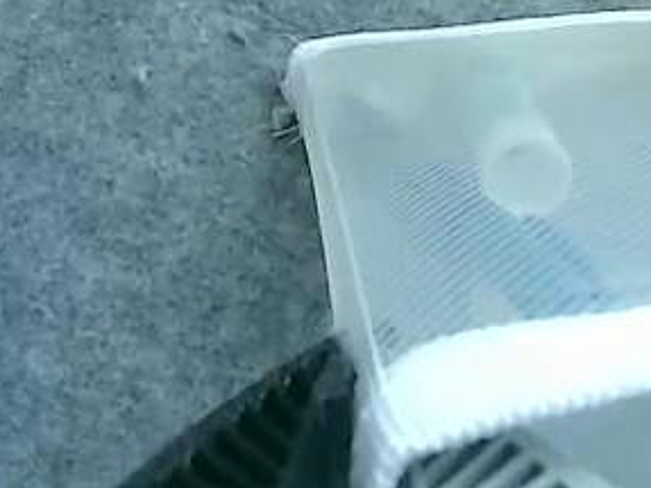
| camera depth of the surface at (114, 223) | 28.5 cm |
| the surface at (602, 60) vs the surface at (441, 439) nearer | the surface at (441, 439) |
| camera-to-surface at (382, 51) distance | 27.3 cm |
